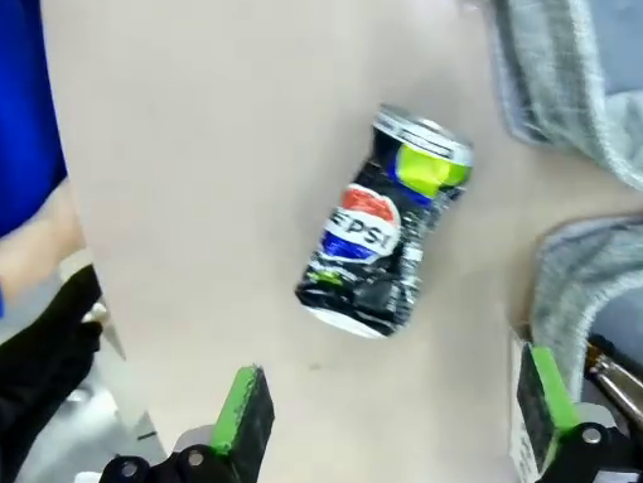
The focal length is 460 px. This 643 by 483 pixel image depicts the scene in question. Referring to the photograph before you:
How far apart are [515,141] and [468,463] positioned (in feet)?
0.81

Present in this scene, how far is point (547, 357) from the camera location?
11.9 centimetres

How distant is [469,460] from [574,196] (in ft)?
0.71

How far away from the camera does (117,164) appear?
300mm

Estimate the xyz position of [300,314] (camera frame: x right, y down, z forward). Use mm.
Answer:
(-14, 50, 307)

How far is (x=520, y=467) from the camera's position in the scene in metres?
0.30

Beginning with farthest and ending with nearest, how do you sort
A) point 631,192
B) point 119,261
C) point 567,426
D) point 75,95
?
1. point 119,261
2. point 75,95
3. point 631,192
4. point 567,426

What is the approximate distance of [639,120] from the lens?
0.21 meters

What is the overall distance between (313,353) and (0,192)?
11.14 inches

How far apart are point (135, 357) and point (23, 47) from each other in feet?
0.90

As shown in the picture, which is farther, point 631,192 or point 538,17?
point 631,192

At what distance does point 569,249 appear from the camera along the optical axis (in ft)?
0.76

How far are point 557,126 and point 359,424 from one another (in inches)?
9.90

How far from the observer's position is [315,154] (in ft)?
0.88

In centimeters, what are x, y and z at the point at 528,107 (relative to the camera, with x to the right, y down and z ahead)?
(11.1, -7.2, 22.2)

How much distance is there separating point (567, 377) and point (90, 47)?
0.36 meters

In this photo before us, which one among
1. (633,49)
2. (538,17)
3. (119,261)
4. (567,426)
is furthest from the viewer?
(119,261)

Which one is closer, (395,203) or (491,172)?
(395,203)

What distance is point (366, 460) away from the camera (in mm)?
341

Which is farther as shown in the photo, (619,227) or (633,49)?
(619,227)

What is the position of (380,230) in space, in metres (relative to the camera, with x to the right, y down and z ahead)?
(0.030, -0.006, 0.234)

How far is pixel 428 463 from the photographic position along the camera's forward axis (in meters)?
0.33

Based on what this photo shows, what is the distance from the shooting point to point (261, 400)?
0.13 m
